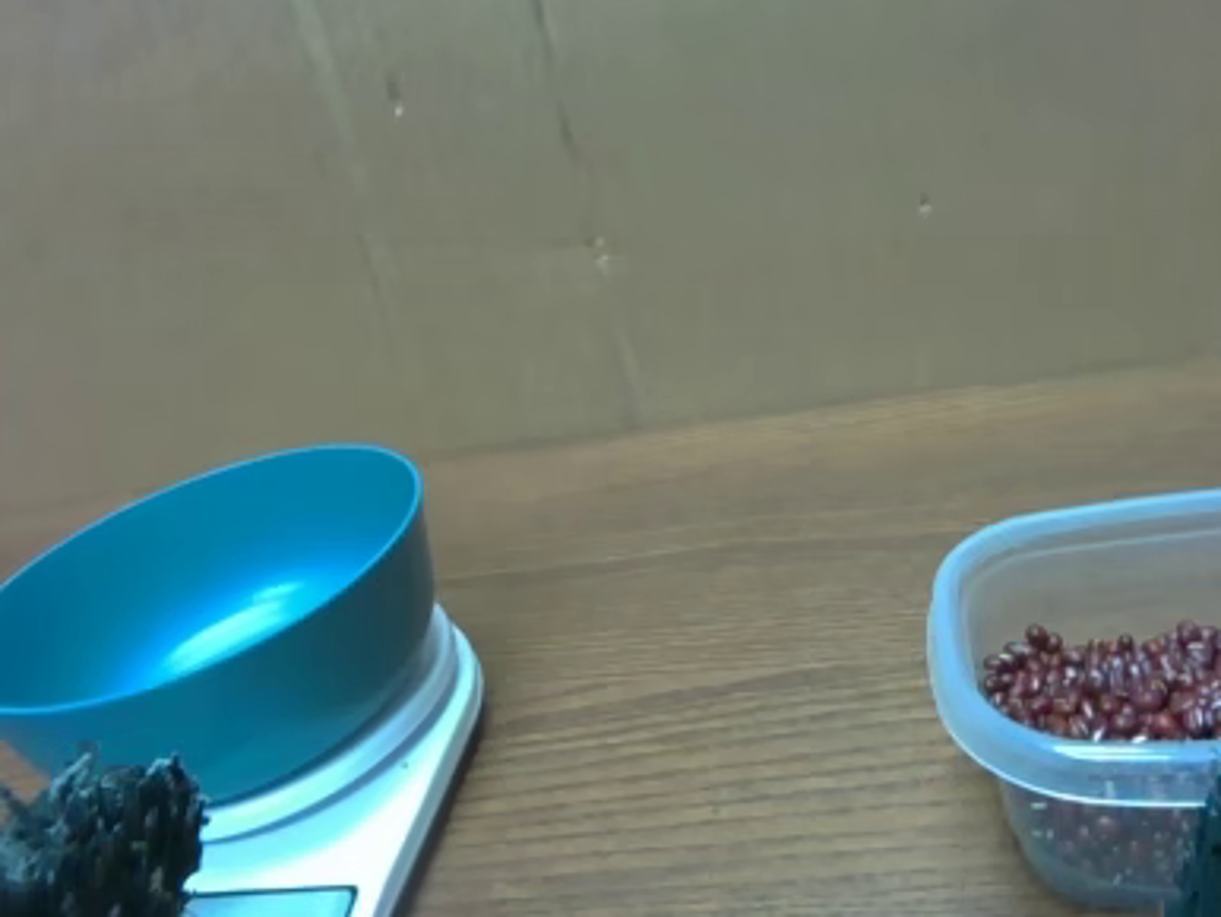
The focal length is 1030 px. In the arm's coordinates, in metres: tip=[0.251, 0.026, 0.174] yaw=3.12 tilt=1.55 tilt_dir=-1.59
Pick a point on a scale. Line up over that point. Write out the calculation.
Scale: at (317, 842)
Where the gripper would land: below the picture
Error right in the picture ≈ -0.165 m
Error up in the picture ≈ 0.178 m
Picture right, in the arm's axes = (cos(yaw), sin(yaw)) = (cos(3.12), sin(3.12)) = (-1.000, 0.022)
Picture up, in the arm's axes = (-sin(yaw), cos(yaw)) = (-0.022, -1.000)
Move = error right × picture right + error up × picture up = -0.165 × (-1.000, 0.022) + 0.178 × (-0.022, -1.000) = (0.161, -0.182) m
New position = tip + move = (0.251, 0.026) + (0.161, -0.182) = (0.412, -0.156) m
Distance to move = √(0.161² + (-0.182)²) = 0.243 m
Lined up before the move (within 0.02 m)? 0.243 ≥ 0.02, so no
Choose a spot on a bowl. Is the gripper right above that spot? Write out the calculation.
Bowl: at (276, 656)
Where the gripper would land: below the picture
Error right in the picture ≈ -0.154 m
Error up in the picture ≈ 0.186 m
Picture right, in the arm's axes = (cos(yaw), sin(yaw)) = (cos(3.12), sin(3.12)) = (-1.000, 0.022)
Picture up, in the arm's axes = (-sin(yaw), cos(yaw)) = (-0.022, -1.000)
Move = error right × picture right + error up × picture up = -0.154 × (-1.000, 0.022) + 0.186 × (-0.022, -1.000) = (0.150, -0.189) m
New position = tip + move = (0.251, 0.026) + (0.150, -0.189) = (0.401, -0.163) m
Distance to move = √(0.150² + (-0.189)²) = 0.241 m
Lined up (within 0.02 m)? 0.241 ≥ 0.02, so no
